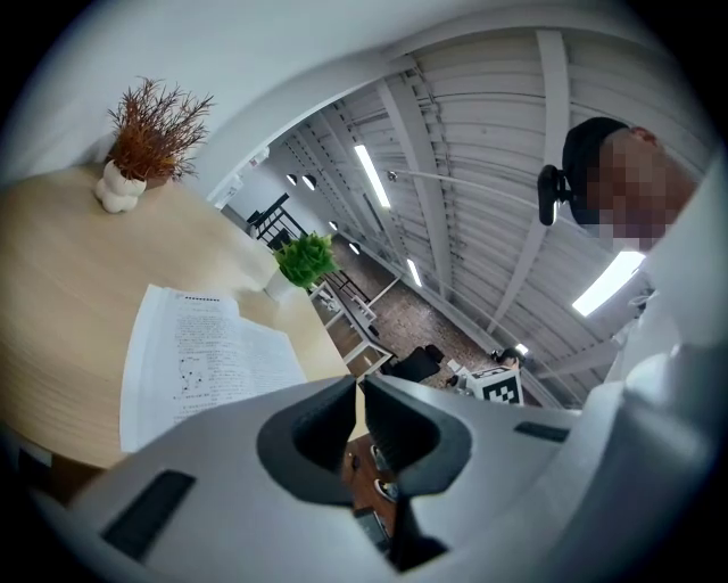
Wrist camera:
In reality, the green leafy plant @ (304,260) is 18 centimetres wide.
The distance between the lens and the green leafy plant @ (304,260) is 54 centimetres.
